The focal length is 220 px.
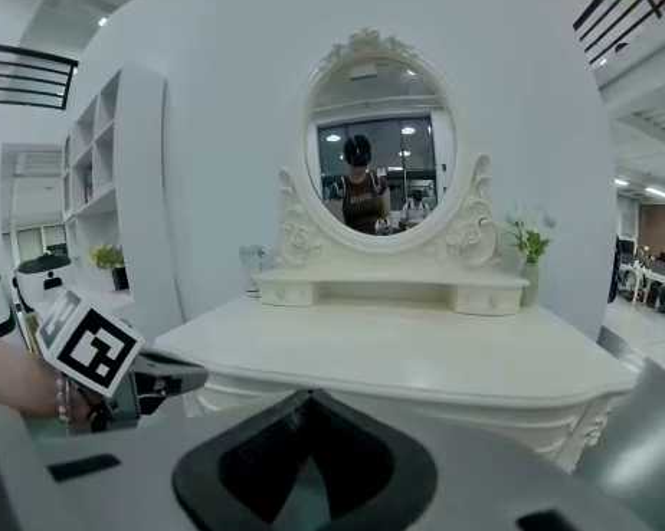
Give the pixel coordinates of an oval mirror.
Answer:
(374, 144)

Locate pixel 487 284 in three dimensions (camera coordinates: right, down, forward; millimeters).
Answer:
(370, 39, 464)

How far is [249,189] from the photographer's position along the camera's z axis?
74.3 centimetres

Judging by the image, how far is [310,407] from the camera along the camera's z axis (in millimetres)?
89

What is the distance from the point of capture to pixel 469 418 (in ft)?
0.822

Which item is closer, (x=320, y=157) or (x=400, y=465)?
(x=400, y=465)

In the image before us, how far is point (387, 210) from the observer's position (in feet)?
2.136

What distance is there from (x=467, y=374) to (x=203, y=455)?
0.361m

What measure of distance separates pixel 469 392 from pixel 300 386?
0.249 metres

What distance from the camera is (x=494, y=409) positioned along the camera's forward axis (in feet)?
0.761

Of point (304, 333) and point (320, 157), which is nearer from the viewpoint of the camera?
point (304, 333)

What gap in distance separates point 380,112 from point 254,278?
644 mm

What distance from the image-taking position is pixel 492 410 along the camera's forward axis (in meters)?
0.233

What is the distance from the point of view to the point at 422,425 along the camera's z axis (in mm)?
67

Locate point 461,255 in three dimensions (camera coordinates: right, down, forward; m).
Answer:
(0.367, -0.033, 0.579)

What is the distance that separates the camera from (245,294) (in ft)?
2.614

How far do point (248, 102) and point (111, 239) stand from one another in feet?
4.176

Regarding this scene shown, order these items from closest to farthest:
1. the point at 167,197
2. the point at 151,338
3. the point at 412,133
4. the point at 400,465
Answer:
the point at 400,465 → the point at 412,133 → the point at 151,338 → the point at 167,197
